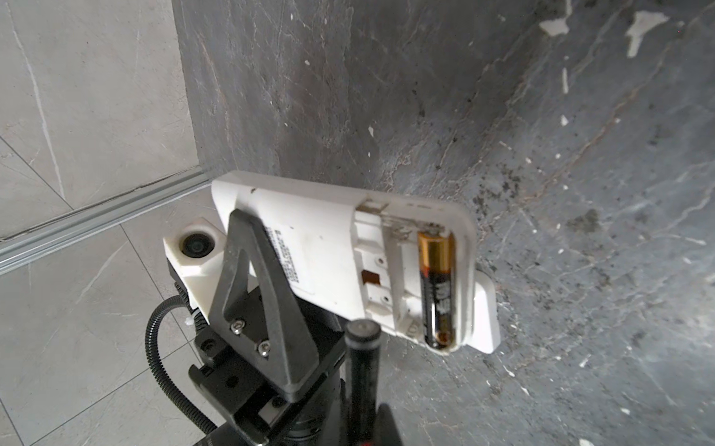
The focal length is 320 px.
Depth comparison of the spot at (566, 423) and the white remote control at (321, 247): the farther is the spot at (566, 423).
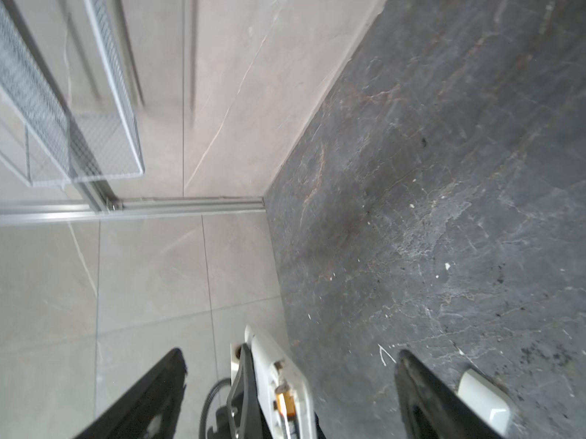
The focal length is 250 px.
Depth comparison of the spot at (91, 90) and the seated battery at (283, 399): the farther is the spot at (91, 90).
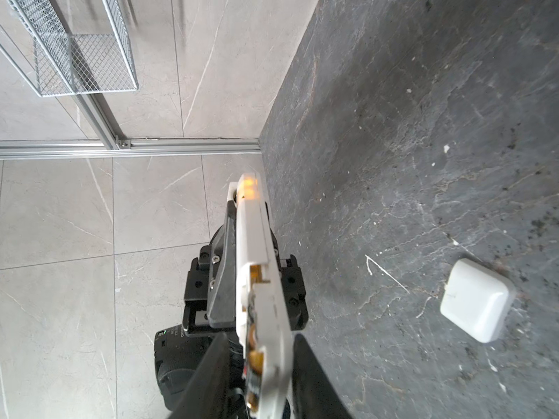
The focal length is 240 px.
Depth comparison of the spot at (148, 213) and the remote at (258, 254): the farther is the spot at (148, 213).
